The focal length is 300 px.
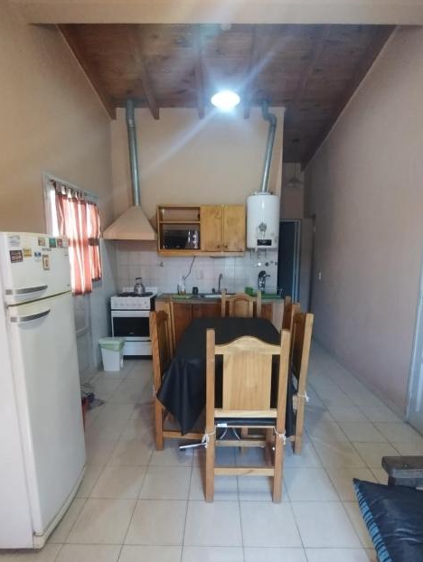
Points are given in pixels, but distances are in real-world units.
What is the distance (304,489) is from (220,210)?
307 centimetres

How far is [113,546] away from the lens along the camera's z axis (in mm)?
1372

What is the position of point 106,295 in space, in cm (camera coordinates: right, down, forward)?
(-133, 20, 382)

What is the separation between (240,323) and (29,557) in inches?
76.0

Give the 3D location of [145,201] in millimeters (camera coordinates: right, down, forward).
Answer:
(-904, -1068, 4203)

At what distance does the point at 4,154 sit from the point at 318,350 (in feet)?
13.3

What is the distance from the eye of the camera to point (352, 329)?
11.3 ft

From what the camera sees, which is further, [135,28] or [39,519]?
[135,28]

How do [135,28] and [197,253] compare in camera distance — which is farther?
[197,253]

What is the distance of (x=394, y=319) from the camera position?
8.61 ft

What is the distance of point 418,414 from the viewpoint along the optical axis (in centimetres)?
227

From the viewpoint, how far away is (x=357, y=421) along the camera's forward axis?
2.43 m

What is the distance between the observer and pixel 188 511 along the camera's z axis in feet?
5.10

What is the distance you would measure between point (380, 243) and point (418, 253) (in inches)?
21.9

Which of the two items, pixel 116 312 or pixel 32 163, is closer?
pixel 32 163

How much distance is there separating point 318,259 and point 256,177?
164 cm

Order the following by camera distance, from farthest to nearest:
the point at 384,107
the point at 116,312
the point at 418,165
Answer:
the point at 116,312 > the point at 384,107 > the point at 418,165

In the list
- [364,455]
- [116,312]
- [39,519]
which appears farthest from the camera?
[116,312]

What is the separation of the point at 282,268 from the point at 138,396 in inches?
140

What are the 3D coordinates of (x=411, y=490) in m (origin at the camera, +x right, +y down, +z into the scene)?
(0.87, 0.91, 1.22)

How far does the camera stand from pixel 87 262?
3172 mm

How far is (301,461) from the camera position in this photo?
1960mm

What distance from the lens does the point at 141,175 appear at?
13.8 feet
